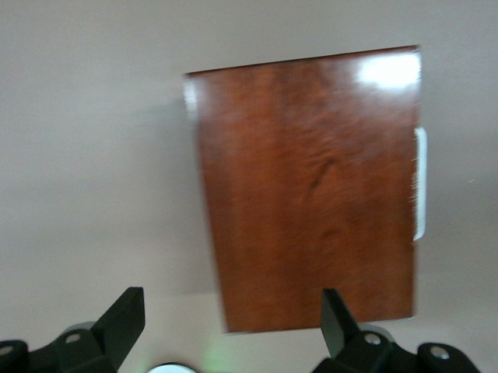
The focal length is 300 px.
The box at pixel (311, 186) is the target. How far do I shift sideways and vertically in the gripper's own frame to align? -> Move the gripper 82 millimetres to the right and 48 millimetres up.
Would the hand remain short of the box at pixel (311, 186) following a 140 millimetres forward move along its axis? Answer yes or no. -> Yes
